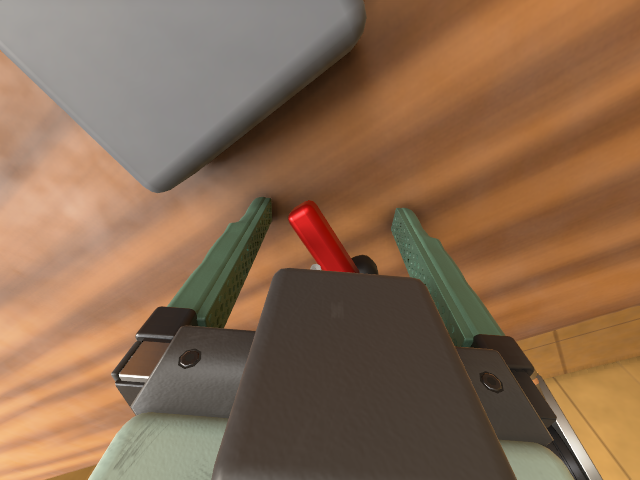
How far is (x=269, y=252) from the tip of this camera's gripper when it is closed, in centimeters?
5.7

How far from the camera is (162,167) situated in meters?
0.11

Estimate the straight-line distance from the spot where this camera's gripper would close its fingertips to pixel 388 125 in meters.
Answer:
0.06

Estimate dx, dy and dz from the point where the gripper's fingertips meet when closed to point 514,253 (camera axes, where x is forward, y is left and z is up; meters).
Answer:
(0.011, -0.131, -0.027)

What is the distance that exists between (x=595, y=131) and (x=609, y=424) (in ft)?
6.59

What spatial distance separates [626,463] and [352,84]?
6.805ft

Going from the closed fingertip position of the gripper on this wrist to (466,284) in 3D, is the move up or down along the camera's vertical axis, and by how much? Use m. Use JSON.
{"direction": "down", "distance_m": 0.035}

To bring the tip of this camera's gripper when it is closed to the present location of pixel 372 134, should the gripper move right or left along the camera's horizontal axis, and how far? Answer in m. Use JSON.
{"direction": "right", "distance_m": 0.021}

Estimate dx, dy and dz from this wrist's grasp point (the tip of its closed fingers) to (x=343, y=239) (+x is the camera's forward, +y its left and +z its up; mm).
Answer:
(11, -8, -17)

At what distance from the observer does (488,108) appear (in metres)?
0.13

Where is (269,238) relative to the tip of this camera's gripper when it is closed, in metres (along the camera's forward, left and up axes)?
(0.013, 0.045, -0.016)

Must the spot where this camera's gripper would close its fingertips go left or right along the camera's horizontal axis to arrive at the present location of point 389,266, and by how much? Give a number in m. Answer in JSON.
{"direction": "right", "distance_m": 0.044}

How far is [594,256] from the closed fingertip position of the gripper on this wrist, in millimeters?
189

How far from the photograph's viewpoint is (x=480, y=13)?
11.2cm

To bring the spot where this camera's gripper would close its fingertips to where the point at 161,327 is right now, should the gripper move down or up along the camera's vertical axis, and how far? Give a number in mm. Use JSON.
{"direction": "down", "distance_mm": 42}

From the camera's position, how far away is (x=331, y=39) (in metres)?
0.09

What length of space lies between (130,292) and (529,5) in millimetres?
313

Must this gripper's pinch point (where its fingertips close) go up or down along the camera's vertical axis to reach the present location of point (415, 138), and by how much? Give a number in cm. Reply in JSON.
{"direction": "up", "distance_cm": 4.0}

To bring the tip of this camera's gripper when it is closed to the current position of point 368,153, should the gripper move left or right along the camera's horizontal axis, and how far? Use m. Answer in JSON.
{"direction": "right", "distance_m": 0.020}

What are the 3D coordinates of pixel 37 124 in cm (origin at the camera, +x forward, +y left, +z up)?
(14.5, 16.3, 6.7)
